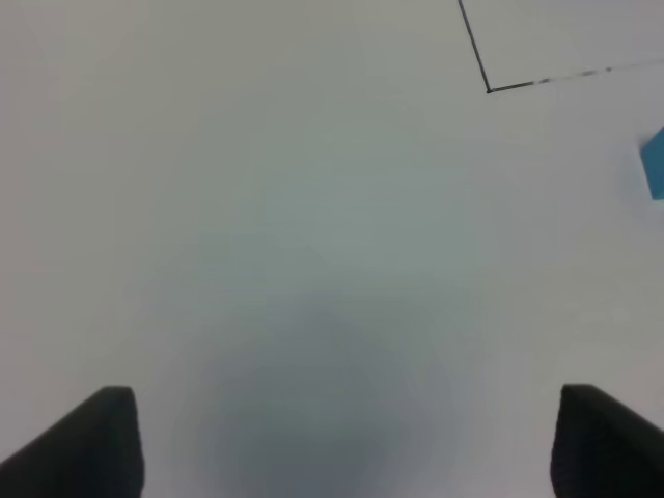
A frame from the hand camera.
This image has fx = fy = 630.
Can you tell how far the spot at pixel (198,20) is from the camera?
51cm
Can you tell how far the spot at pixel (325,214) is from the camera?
45cm
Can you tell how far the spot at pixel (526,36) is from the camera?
49cm
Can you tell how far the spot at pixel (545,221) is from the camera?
44cm
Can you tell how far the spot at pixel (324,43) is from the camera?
50cm
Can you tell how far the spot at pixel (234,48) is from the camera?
50cm
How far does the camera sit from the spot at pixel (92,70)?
50cm
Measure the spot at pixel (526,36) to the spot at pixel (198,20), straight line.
26cm
